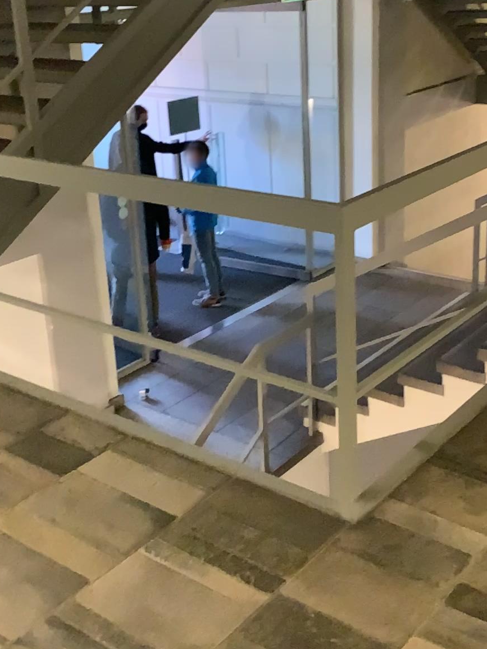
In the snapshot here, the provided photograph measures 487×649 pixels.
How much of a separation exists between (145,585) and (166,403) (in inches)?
38.5

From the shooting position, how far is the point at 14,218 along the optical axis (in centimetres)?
408

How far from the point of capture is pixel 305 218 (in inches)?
94.0

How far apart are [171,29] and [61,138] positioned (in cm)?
100

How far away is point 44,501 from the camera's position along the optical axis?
107 inches

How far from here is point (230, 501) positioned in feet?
8.77

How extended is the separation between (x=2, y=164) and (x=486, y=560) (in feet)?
6.39

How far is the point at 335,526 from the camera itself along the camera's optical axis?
2.53m

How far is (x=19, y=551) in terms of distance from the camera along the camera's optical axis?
2.49 m

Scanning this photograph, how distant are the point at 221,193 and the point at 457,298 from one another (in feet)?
3.07

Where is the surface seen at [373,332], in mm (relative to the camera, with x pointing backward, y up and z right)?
(-2780, -24, 401)

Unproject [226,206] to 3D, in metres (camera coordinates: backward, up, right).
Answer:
(-2.54, 0.34, -0.05)

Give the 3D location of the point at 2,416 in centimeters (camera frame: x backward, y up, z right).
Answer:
(-320, -32, -85)

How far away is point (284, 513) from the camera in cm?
261

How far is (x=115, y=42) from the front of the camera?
4.32 meters

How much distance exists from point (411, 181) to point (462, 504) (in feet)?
3.08

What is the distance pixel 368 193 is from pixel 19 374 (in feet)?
5.60

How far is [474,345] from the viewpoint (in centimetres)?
316
